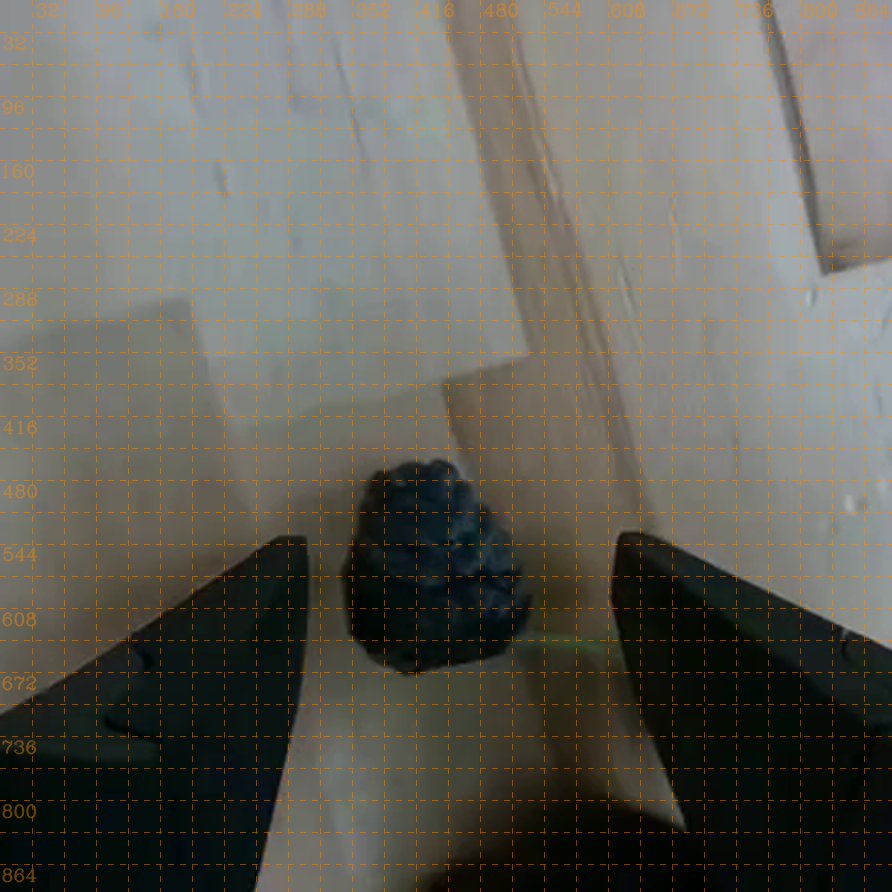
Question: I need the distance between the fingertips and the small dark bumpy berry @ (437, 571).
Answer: About 1.1 cm

